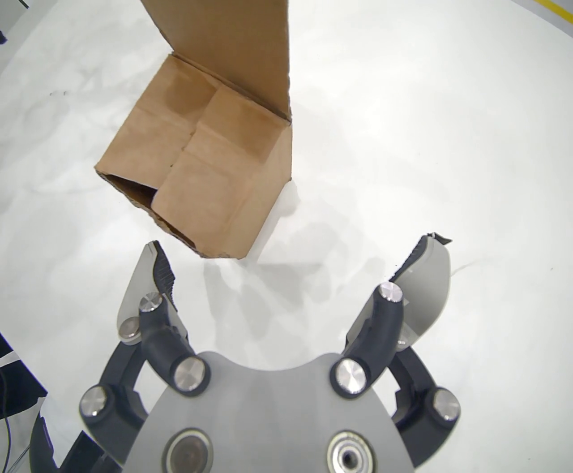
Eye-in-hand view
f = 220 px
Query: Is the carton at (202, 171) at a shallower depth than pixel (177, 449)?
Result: no
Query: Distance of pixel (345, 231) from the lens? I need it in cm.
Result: 17.2 centimeters
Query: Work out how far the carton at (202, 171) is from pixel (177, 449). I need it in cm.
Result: 10.0 centimeters
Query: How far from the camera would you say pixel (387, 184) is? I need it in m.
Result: 0.173 meters
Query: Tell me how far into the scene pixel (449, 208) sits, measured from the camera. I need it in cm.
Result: 16.5 centimeters
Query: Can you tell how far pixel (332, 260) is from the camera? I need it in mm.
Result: 171 millimeters
